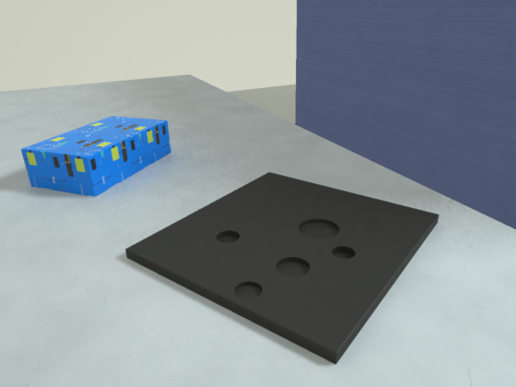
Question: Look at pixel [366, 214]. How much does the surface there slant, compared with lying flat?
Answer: Approximately 0°.

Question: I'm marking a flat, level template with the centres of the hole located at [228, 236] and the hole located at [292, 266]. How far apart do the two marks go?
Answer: Approximately 63 mm.

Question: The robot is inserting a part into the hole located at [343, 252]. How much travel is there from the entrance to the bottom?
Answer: Approximately 5 mm.

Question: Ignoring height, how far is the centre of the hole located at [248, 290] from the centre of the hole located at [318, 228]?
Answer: Approximately 94 mm.

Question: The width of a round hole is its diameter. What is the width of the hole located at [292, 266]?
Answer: Approximately 23 mm.

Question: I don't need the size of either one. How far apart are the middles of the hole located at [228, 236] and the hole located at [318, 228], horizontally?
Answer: Approximately 73 mm.

